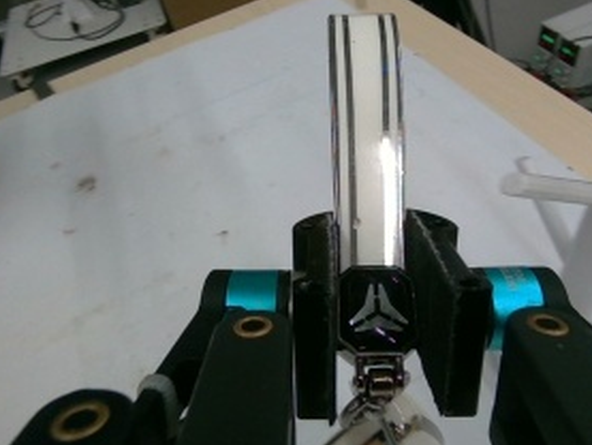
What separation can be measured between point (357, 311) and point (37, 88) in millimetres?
613

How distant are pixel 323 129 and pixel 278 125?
4.4 centimetres

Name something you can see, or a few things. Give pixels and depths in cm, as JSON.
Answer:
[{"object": "white strap", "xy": [364, 140], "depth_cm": 11.7}, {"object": "dark clasp", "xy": [372, 309], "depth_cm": 9.6}]

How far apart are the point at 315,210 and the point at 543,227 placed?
161 mm

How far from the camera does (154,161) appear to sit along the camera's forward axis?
431 millimetres

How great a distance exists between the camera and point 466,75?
1.450 ft

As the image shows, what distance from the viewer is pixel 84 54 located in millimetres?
1866

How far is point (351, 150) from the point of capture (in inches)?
4.66

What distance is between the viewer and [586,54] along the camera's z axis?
1.110m

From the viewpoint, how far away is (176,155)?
1.410 feet

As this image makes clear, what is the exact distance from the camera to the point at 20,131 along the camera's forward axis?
1.663 ft

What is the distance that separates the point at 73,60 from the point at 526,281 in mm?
2080

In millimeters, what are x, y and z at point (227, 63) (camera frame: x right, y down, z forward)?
(-74, -175, 519)

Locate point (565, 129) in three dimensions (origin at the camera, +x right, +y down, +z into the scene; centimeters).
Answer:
(22.3, -7.7, 37.3)

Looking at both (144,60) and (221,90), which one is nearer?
(221,90)

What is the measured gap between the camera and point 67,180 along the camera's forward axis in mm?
437

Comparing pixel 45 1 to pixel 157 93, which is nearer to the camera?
pixel 157 93

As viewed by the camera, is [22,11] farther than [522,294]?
Yes
